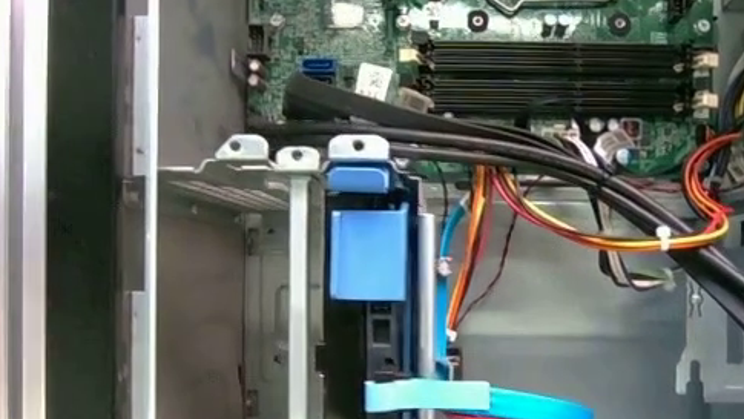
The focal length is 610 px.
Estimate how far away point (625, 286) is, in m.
0.289
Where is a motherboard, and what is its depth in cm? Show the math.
Position in the image: (540, 11)
Edges: (249, 34), (714, 34)
Apparent size = 714 - 249 = 465 px
Actual size ≈ 24.2 cm
Depth = focal length · actual size / apparent size = 610 · 24.2 / 465 = 31.7 cm
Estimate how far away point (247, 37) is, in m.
0.315
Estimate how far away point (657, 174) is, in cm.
30.9
